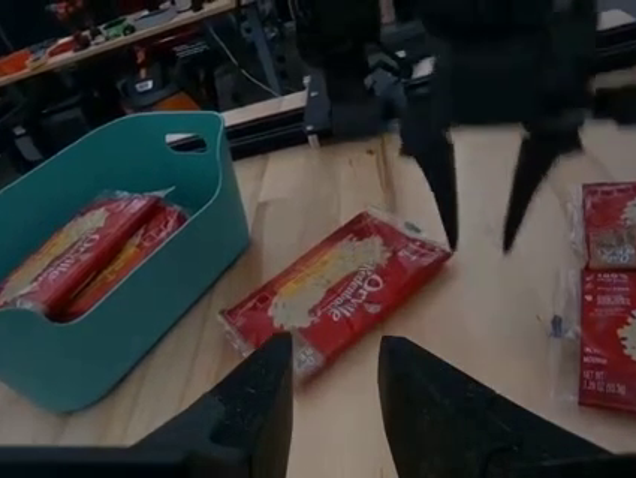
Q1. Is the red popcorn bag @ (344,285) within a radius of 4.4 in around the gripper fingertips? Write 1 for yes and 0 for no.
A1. 0

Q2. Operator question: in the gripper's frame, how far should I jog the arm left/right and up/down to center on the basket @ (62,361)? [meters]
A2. 0.17 m to the left, then 0.11 m down.

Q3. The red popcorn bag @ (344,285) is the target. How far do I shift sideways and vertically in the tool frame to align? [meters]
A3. 0.02 m to the right, then 0.08 m down.

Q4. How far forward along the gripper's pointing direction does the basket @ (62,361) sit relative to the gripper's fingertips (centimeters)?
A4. 19 cm.

